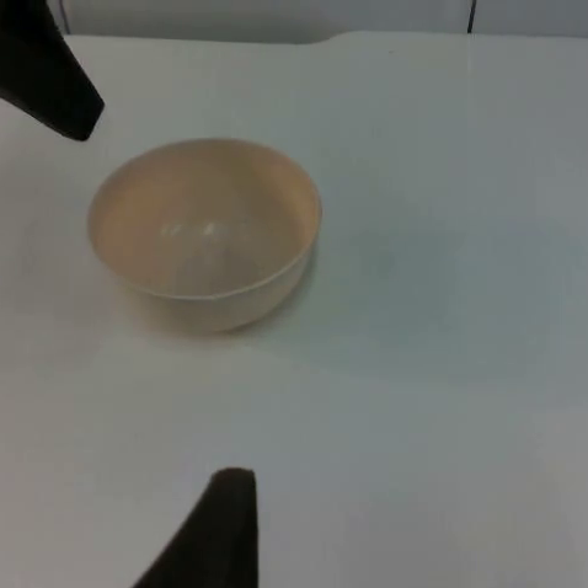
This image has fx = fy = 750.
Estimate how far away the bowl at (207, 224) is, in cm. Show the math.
Physical size ≈ 13.8 cm
Edge pixels: (140, 155), (285, 297)
Size in pixels = sqrt((285 - 140)^2 + (297 - 155)^2) = 203 px
Distance = focal length * physical size / size in pixels = 750 * 13.8 / 203 = 51.0 cm
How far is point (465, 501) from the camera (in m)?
0.413
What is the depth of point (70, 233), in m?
0.556
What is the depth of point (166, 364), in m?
0.477
